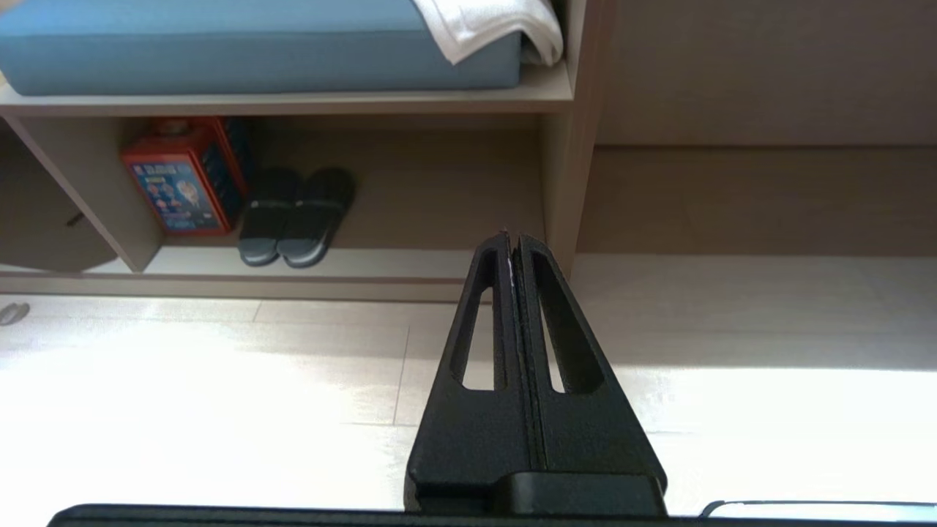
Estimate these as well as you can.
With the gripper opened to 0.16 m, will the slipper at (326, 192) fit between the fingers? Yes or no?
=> yes
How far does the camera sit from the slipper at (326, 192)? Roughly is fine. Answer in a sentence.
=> The slipper at (326, 192) is at a depth of 100 cm.
